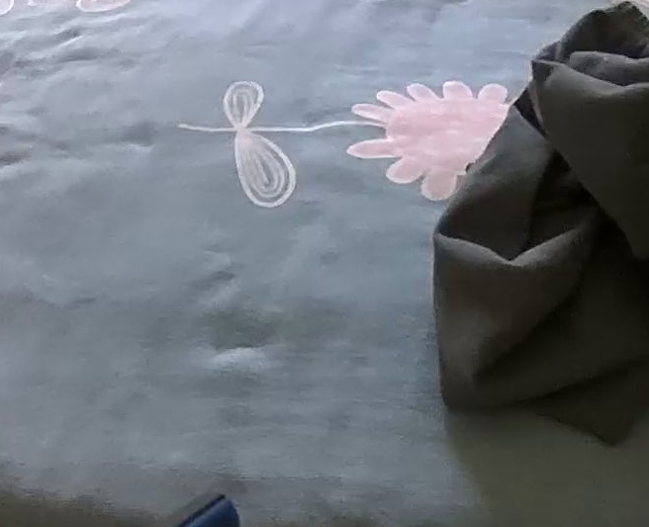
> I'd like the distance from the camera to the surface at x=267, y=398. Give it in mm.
Roughly 326 millimeters
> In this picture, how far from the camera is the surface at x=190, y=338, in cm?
Roughly 35.5 centimeters
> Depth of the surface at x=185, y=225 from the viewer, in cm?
Roughly 41.2 centimeters
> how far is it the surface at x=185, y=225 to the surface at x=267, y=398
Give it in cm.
Roughly 13.0 centimeters
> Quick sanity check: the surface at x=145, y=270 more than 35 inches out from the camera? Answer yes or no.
No
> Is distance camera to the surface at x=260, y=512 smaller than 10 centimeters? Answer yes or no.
No
